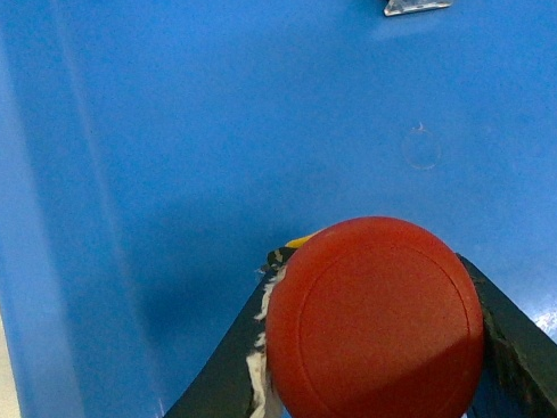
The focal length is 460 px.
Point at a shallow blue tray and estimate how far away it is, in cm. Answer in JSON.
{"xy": [189, 89], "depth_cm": 16.3}
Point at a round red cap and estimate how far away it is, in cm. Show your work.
Pixel: (375, 316)
Edge pixels: (267, 326), (482, 326)
Size in pixels = 482 − 267 = 215 px
Actual size ≈ 3.6 cm
Depth = focal length × actual size ÷ size in pixels = 460 × 3.6 ÷ 215 = 7.7 cm
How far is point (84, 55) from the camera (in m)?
0.158
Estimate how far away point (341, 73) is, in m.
0.178
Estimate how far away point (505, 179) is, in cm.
18.2
